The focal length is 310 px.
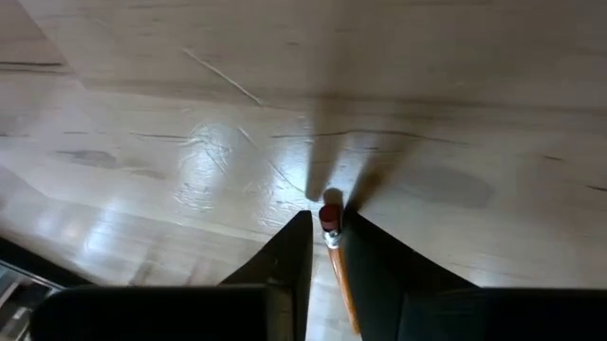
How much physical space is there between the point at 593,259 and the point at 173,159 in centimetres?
12.3

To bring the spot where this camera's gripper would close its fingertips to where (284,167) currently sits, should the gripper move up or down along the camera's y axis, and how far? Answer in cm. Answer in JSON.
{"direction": "up", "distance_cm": 2.1}

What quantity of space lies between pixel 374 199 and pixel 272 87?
43 millimetres

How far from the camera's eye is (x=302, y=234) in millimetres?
83

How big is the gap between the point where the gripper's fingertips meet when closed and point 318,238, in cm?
0.9

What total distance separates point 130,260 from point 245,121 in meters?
0.19

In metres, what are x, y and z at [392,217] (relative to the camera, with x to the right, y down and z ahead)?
(0.026, 0.013, 0.091)

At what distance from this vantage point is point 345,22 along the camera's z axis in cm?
5.1

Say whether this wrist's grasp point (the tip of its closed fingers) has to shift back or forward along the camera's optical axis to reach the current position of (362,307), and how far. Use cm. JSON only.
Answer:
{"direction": "back", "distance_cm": 2.8}

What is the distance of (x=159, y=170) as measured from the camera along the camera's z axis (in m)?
0.10

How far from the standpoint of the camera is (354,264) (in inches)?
3.45

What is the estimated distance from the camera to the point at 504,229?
8.3cm

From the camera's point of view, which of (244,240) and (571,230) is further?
(244,240)

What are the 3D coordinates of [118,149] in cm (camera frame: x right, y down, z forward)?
(-5.9, -0.7, 9.5)

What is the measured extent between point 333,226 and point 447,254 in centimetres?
4.0

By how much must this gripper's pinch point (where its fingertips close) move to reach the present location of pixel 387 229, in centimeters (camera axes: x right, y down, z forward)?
(1.6, -0.1, -1.3)

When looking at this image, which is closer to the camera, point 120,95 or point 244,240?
point 120,95

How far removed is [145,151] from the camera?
9.2 cm

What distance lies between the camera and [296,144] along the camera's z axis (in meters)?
0.07

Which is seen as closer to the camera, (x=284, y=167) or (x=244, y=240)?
(x=284, y=167)

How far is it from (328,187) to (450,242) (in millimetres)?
43

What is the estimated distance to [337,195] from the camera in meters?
0.09

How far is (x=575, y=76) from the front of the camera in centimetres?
4.7

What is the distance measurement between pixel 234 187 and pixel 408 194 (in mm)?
53

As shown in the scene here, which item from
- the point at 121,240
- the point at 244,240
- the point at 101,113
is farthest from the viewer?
the point at 121,240

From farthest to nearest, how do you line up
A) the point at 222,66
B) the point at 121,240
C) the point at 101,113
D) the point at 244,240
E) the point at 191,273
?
the point at 191,273 > the point at 121,240 > the point at 244,240 > the point at 101,113 > the point at 222,66

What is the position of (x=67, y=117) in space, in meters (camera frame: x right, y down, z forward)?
(-0.069, -0.016, 0.088)
